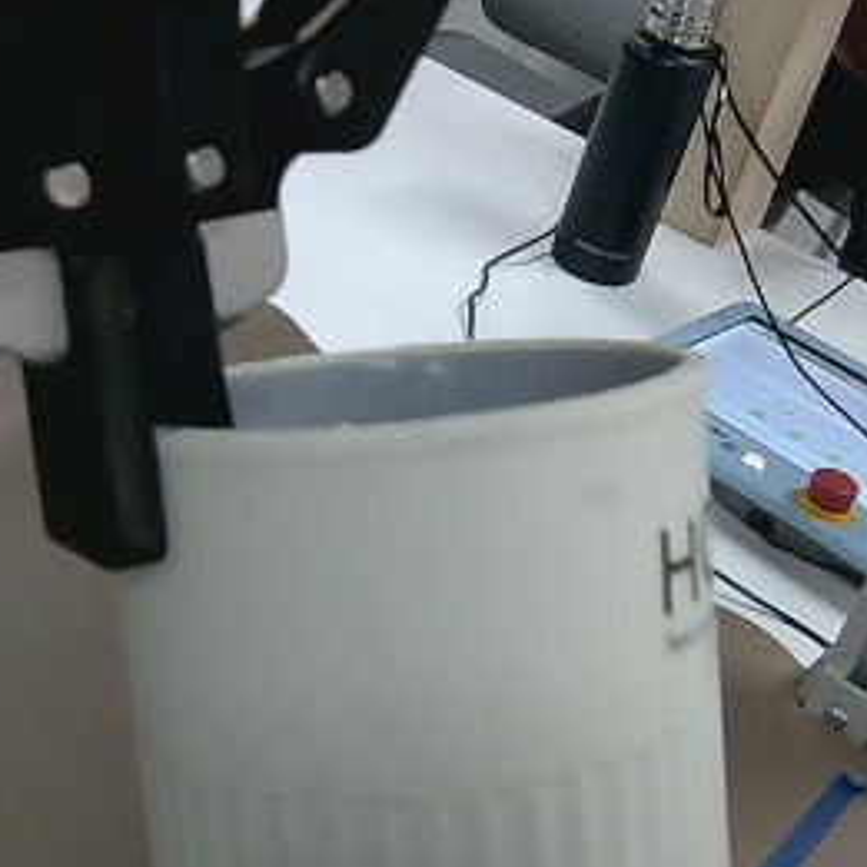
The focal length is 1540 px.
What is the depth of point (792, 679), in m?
0.628
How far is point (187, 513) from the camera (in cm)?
19.4
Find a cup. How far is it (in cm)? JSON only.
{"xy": [416, 629], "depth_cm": 18.7}
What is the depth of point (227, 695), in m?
0.195
